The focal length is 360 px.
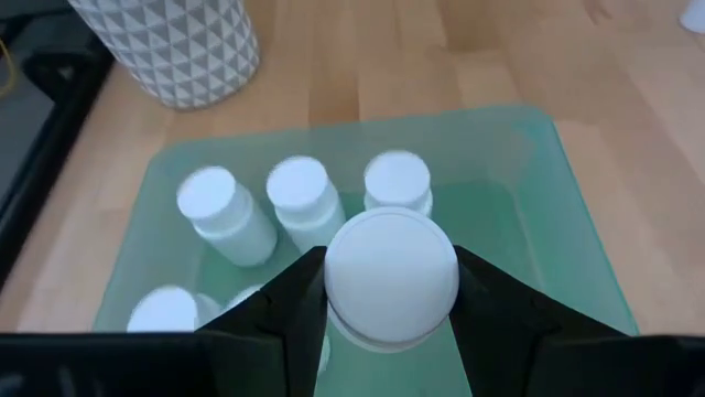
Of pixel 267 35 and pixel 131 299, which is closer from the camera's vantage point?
pixel 131 299

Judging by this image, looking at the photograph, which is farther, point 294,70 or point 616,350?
point 294,70

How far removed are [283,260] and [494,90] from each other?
0.751 ft

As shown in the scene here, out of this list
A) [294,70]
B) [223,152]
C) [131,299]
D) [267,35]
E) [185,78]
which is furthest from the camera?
[267,35]

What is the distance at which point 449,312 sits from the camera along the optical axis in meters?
0.098

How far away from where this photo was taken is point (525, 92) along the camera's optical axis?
30.5 cm

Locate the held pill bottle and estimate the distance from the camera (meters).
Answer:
(390, 275), 0.092 meters

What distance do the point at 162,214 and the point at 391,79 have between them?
229 mm

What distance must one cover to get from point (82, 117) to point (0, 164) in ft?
0.271

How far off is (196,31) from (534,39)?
307 millimetres

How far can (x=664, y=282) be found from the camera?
0.212 meters

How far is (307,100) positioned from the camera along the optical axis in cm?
33.9

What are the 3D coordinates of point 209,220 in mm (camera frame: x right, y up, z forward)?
(-84, -10, 204)

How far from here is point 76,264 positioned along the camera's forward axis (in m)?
0.280

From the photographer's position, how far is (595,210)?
241 mm

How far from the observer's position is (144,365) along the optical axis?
0.036 meters

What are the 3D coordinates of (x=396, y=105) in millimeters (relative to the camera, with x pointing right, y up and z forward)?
(36, 87, 319)

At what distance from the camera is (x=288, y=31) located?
40.2 cm
